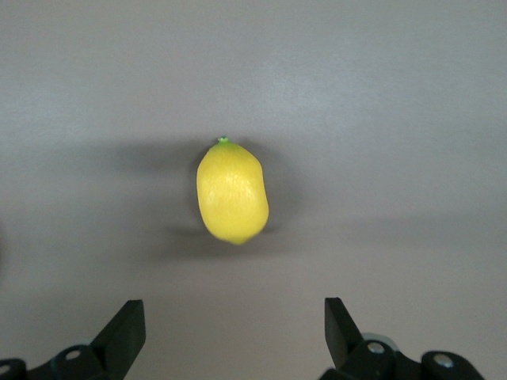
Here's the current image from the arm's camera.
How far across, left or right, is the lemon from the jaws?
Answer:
6 mm to the left, more or less.
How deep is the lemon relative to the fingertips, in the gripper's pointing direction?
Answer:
About 89 mm along the axis.
